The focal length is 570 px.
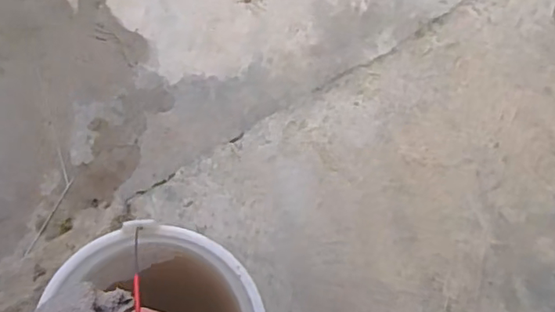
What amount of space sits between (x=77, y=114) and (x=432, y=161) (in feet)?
3.152

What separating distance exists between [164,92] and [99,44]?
0.771ft

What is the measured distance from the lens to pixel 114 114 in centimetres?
156.8

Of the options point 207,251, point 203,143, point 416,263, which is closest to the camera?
point 207,251

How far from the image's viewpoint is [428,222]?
146.9 cm

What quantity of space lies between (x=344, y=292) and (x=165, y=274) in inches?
26.84

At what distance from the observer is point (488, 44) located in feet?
5.325

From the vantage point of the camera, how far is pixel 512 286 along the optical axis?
1.456 m

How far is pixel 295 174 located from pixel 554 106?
28.79 inches

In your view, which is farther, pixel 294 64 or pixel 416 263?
pixel 294 64

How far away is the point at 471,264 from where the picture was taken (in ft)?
4.773

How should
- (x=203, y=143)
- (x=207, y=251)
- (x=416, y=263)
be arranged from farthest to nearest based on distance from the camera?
(x=203, y=143) > (x=416, y=263) > (x=207, y=251)

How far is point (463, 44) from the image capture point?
160.6 centimetres

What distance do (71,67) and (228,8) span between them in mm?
491

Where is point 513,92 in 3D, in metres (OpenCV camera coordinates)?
(0.619, -0.161, 1.602)

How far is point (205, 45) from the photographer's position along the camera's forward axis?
5.443 feet

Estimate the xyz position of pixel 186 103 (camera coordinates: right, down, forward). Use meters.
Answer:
(-0.262, -0.145, 1.598)

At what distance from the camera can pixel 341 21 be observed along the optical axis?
69.30 inches

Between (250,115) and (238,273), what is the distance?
36.78 inches

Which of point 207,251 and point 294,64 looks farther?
point 294,64

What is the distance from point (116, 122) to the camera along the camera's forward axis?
1561 millimetres

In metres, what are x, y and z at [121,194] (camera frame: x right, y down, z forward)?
(-0.427, 0.105, 1.500)
